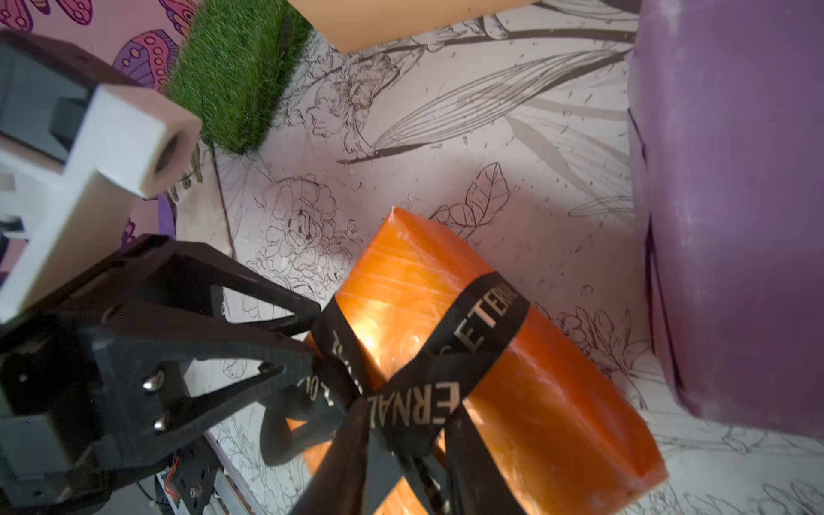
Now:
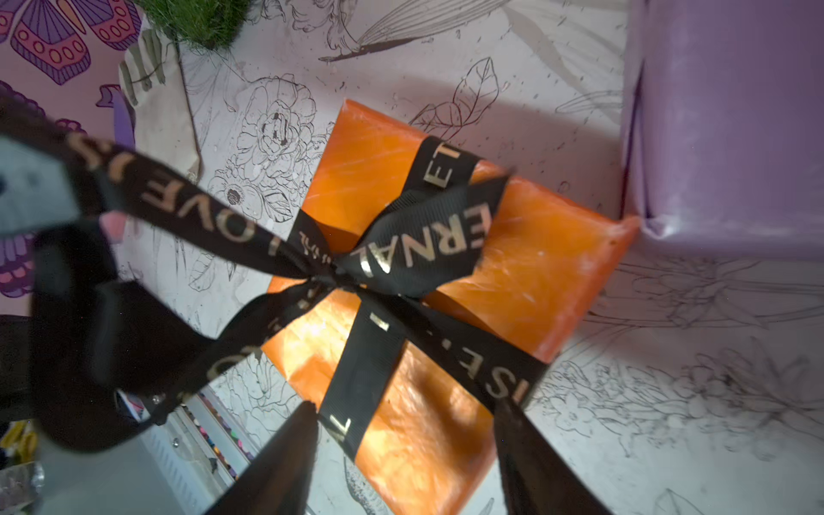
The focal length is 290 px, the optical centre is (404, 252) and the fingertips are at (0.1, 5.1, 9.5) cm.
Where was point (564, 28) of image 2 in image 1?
[567, 136]
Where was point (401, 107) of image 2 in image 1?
[416, 206]
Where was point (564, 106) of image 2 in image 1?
[577, 210]
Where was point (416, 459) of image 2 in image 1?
out of view
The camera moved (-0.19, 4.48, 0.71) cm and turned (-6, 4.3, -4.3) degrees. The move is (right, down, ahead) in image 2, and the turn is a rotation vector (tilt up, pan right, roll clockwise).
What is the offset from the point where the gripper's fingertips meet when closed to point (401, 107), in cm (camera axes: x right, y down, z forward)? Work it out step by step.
Same point in image 1: (416, 206)
Lens distortion: small, but non-square pixels can throw off triangulation
Estimated depth ≈ 21.9 cm
Right of the camera ≈ -0.2 cm
Down from the camera ≈ -10.2 cm
Offset = (right, down, depth) − fingertips = (-0.2, -10.2, 21.9) − (0.1, 5.1, 9.5) = (-0.3, -15.3, 12.4) cm
Between the fingers? no
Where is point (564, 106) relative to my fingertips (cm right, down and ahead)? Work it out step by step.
Same point in image 1: (577, 210)
Lens distortion: small, but non-square pixels can throw off triangulation
Estimated depth ≈ 16.8 cm
Right of the camera ≈ 9.3 cm
Down from the camera ≈ -7.9 cm
Offset = (right, down, depth) − fingertips = (9.3, -7.9, 16.8) − (0.1, 5.1, 9.5) = (9.2, -13.0, 7.3) cm
Between the fingers? no
